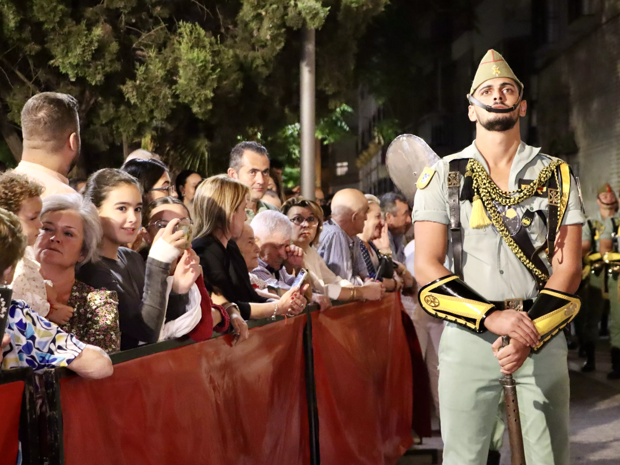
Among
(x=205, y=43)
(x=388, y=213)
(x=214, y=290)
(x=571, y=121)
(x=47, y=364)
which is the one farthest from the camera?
(x=571, y=121)

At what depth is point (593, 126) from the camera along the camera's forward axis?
21.4 metres

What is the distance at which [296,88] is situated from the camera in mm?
14285

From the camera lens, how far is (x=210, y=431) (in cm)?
372

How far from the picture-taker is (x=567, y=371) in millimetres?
3854

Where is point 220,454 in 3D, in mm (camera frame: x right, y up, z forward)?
(-380, -948, 3794)

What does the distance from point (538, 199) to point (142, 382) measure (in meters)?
1.87

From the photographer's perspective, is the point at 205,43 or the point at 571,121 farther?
the point at 571,121

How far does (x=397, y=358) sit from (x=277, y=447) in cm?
267

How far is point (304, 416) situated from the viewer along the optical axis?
5.15 meters

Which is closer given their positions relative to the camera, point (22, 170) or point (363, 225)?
point (22, 170)

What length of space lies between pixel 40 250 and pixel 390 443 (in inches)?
144

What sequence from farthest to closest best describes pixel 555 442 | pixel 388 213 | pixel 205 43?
pixel 205 43 > pixel 388 213 > pixel 555 442

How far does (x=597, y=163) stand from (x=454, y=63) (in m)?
8.37

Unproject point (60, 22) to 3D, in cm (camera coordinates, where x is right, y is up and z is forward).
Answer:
(-326, 275, 1165)

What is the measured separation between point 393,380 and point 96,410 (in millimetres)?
4199

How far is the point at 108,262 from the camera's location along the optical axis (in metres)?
3.97

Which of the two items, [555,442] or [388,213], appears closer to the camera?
[555,442]

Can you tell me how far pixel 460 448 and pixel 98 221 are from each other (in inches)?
73.0

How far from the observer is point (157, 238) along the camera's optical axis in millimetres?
3829

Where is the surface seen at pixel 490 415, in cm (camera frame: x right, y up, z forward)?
(79, -80, 386)

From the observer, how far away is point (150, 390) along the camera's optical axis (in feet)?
10.8

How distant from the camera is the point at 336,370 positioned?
557 centimetres
